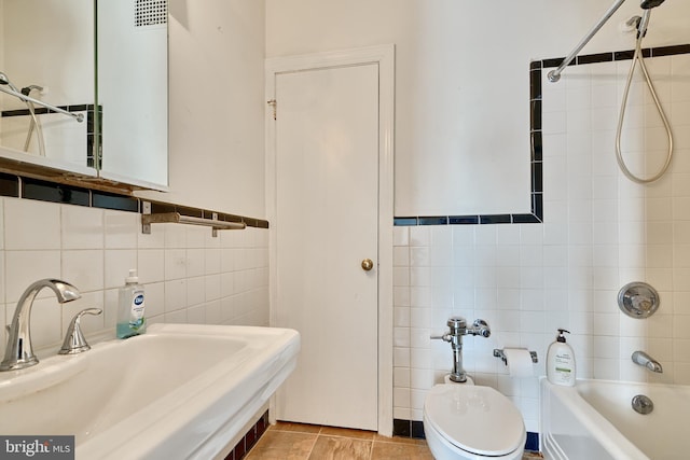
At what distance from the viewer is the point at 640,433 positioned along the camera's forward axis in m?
1.38

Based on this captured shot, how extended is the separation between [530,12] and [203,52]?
1562 mm

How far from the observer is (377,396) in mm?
1717

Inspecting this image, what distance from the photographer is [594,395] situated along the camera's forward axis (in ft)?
4.84

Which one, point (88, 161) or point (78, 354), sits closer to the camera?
point (78, 354)

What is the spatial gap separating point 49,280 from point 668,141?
2211 mm

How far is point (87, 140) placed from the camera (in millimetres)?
858

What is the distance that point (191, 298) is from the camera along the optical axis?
1.23 metres

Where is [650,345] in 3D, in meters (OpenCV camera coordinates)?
(1.38, 0.52, 1.48)

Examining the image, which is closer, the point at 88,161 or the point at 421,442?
the point at 88,161

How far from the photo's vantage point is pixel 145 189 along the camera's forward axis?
98cm

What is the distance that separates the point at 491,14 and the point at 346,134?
93 cm

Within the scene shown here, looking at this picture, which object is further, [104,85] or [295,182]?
[295,182]

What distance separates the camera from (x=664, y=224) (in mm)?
1472

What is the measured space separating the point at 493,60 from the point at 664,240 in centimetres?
115

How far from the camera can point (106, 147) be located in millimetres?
904

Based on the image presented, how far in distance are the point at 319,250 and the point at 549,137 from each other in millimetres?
1283

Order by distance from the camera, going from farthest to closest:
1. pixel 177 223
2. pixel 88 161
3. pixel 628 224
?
pixel 628 224 → pixel 177 223 → pixel 88 161

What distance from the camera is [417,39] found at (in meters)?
1.72

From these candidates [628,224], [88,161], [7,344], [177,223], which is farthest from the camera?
[628,224]

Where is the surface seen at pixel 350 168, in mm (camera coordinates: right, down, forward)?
(32, -332, 1769)

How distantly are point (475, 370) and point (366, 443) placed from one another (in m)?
0.66

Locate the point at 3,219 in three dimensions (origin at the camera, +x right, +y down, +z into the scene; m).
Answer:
(-0.71, -0.02, 0.68)
